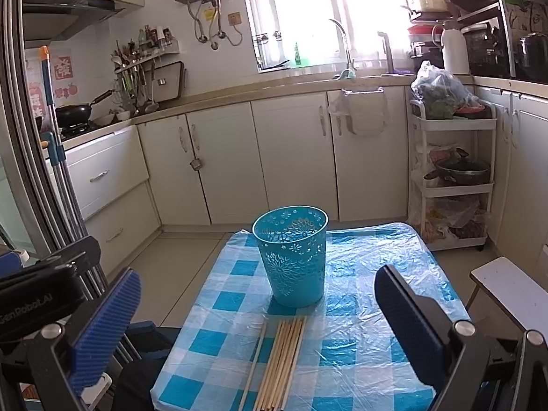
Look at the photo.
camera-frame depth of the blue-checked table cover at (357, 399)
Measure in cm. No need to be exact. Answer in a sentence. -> The camera is separated from the blue-checked table cover at (357, 399) by 29 cm.
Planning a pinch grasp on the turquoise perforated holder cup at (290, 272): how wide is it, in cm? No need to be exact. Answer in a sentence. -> The turquoise perforated holder cup at (290, 272) is roughly 11 cm across.
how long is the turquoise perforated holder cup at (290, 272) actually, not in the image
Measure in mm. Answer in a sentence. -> The real-world length of the turquoise perforated holder cup at (290, 272) comes to approximately 192 mm.
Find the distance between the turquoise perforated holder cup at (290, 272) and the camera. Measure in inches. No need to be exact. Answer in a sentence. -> The camera is separated from the turquoise perforated holder cup at (290, 272) by 18 in.
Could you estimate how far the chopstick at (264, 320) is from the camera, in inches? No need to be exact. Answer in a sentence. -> The chopstick at (264, 320) has a depth from the camera of 19 in.
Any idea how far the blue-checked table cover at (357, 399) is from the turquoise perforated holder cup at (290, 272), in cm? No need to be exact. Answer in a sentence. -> The blue-checked table cover at (357, 399) and the turquoise perforated holder cup at (290, 272) sit about 24 cm from each other.
